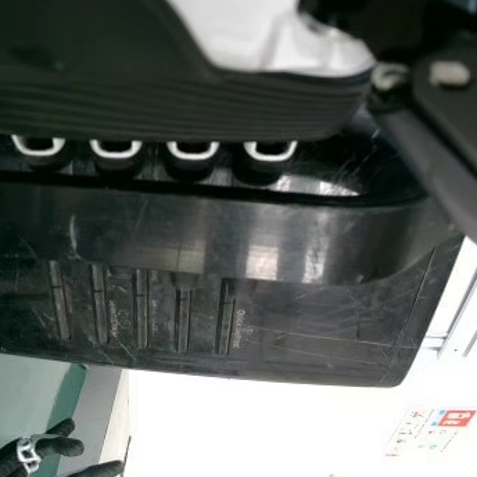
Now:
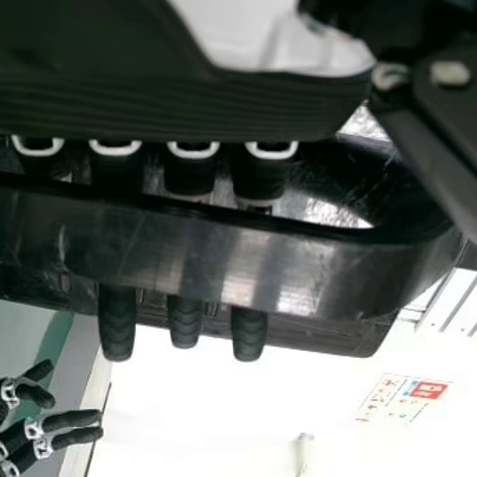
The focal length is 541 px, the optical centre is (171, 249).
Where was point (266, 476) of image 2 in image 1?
out of view
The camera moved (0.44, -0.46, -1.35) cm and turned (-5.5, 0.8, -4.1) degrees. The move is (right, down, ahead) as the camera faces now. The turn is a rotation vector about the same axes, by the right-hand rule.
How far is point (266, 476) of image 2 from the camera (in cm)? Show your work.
Match in image 1: out of view, so can't triangulate
Estimated depth ≈ 85.6 cm
